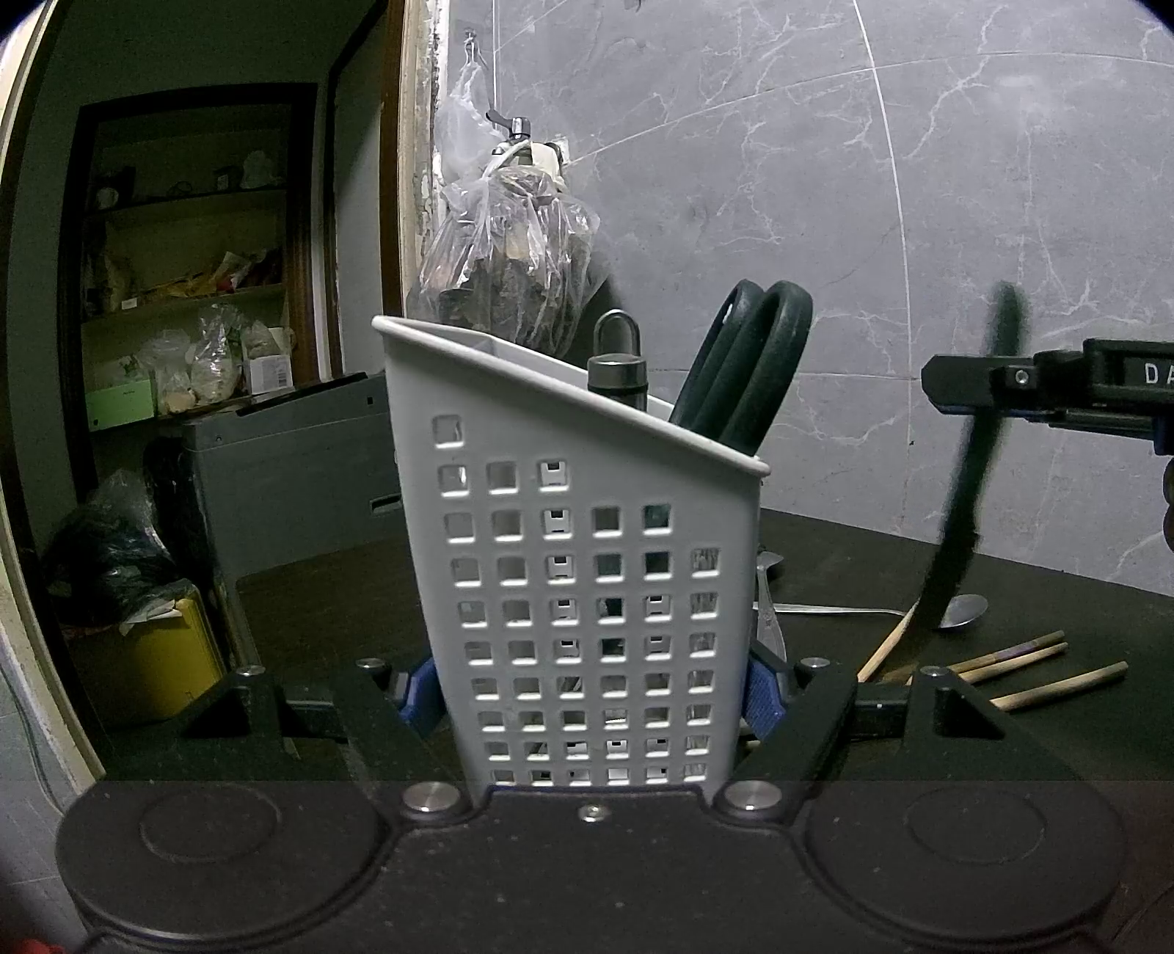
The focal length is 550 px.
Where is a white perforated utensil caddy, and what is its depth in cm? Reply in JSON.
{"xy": [585, 538], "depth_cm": 9.7}
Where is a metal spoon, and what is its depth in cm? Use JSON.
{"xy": [963, 607], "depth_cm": 29.8}
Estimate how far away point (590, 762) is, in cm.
10.5
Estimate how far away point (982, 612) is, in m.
0.291
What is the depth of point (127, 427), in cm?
127.9
